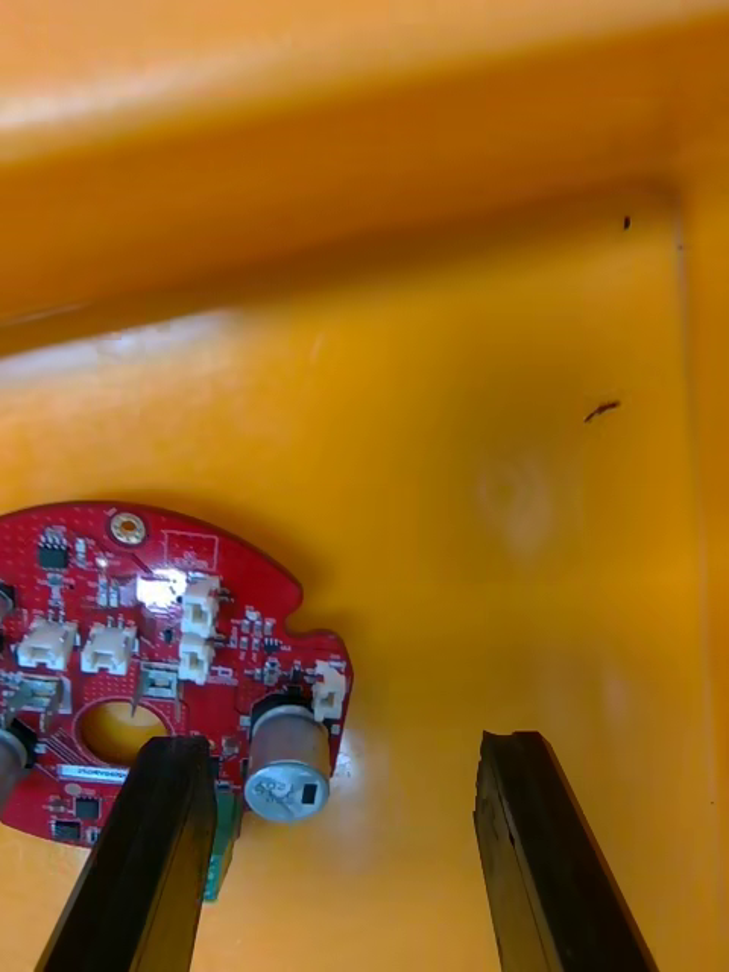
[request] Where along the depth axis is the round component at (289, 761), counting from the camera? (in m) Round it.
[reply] roughly 0.11 m
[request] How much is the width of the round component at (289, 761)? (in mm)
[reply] roughly 16 mm
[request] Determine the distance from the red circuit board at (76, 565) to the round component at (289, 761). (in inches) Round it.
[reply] roughly 2 in
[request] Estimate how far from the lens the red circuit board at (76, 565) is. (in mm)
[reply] roughly 117 mm
